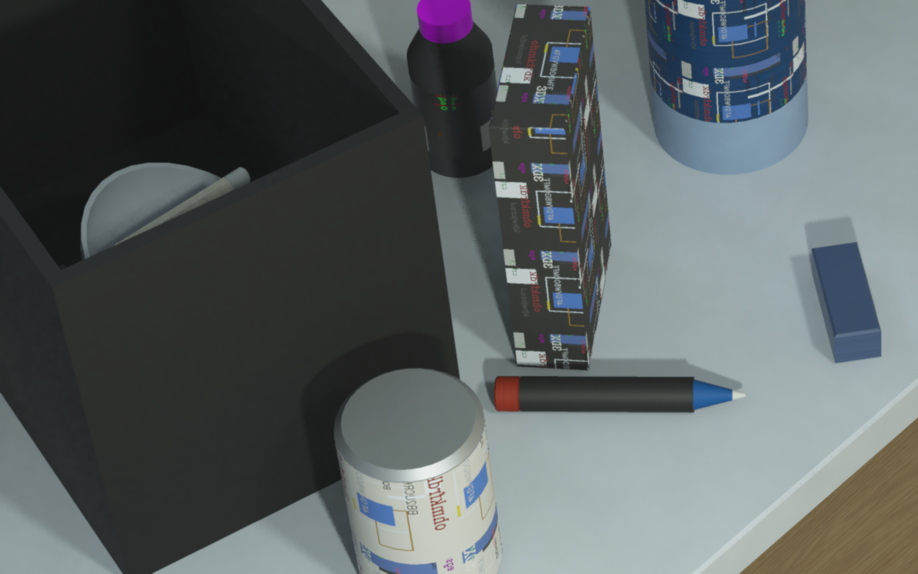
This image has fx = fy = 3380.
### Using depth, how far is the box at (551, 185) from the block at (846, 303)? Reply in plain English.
The Euclidean distance from the box at (551, 185) to the block at (846, 303) measures 19 cm.

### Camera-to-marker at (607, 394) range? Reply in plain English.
Measured from the camera, the marker at (607, 394) is 177 cm away.

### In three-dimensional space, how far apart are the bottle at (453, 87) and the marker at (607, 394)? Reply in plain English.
The straight-line distance between the bottle at (453, 87) and the marker at (607, 394) is 21 cm.

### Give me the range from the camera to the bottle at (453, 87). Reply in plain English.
Relative to the camera, the bottle at (453, 87) sits at a depth of 187 cm.

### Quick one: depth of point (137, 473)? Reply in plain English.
From the viewpoint of this photo, point (137, 473) is 168 cm away.

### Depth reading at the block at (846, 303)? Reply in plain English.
The distance between the lens and the block at (846, 303) is 179 cm.

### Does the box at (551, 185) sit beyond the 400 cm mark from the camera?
nope

